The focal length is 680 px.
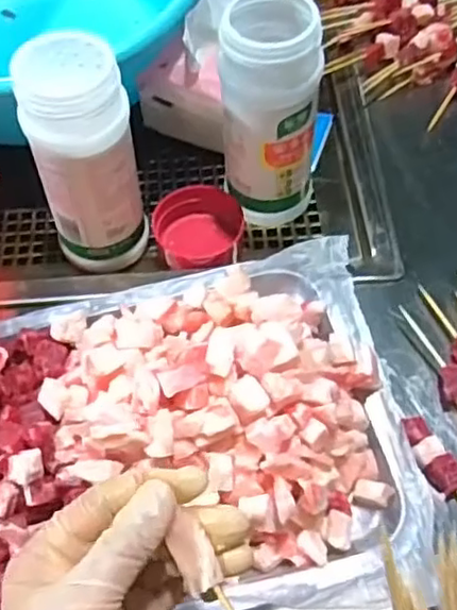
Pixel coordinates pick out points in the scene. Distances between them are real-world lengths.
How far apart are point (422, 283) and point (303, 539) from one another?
200mm

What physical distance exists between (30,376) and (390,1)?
0.419 meters

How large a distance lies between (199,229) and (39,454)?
0.224 m

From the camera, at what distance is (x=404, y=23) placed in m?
0.562

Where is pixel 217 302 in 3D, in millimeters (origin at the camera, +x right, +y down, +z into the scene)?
(-7, -2, 427)

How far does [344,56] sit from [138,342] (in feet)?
1.050

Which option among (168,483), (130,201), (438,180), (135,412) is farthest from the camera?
(438,180)

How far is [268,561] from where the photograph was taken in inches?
14.29

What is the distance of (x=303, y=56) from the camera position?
0.398 meters

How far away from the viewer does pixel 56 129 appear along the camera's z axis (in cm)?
38.4

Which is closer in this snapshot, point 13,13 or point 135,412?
point 135,412

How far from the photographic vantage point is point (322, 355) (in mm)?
392

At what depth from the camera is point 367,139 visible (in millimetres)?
534

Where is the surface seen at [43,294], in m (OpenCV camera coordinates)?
(-0.127, -0.007, 0.462)

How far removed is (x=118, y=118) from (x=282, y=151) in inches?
4.35

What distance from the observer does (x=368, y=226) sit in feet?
1.619

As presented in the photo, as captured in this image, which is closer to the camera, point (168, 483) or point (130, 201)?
point (168, 483)

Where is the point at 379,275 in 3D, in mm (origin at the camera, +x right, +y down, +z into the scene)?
(104, -20, 472)

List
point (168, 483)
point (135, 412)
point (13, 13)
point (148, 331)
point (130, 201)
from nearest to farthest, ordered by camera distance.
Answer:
point (168, 483) → point (135, 412) → point (148, 331) → point (130, 201) → point (13, 13)

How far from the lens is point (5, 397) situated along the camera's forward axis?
383mm

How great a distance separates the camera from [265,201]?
19.15 inches

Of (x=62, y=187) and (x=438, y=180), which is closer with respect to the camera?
(x=62, y=187)

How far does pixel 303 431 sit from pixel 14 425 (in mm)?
158
